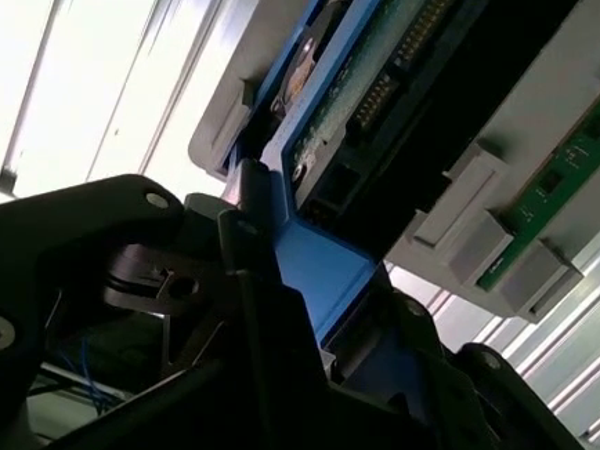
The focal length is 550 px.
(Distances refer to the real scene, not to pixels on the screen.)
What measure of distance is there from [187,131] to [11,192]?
99 millimetres

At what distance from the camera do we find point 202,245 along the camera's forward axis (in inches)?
4.37

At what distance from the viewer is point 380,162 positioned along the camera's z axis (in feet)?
0.40

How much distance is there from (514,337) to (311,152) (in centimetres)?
24.7

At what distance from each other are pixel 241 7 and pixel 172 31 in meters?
0.03

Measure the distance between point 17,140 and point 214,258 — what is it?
19.7cm

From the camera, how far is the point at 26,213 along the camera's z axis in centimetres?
8.8

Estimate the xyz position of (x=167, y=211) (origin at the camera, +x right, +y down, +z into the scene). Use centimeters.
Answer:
(-2.6, -0.3, 10.7)

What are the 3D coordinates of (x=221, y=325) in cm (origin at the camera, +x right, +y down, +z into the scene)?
(-1.4, 1.7, 9.3)

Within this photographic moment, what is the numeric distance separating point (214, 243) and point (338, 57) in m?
0.06

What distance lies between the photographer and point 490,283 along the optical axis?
0.900 ft

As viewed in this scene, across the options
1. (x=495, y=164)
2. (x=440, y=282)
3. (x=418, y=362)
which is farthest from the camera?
(x=440, y=282)

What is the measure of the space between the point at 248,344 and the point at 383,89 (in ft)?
0.21

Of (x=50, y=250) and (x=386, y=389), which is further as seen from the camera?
(x=386, y=389)

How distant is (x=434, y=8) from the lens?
0.11m

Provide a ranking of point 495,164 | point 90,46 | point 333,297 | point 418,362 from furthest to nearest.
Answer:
1. point 495,164
2. point 90,46
3. point 333,297
4. point 418,362

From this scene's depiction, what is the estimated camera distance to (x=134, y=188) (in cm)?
10.8

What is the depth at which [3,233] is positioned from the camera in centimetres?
8.1

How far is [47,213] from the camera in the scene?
9.0cm

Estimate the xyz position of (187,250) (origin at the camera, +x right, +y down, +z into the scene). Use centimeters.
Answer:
(-2.3, 0.5, 10.8)

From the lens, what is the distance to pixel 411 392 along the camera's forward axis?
9.6 cm

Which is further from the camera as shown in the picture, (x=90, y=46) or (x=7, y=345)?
(x=90, y=46)
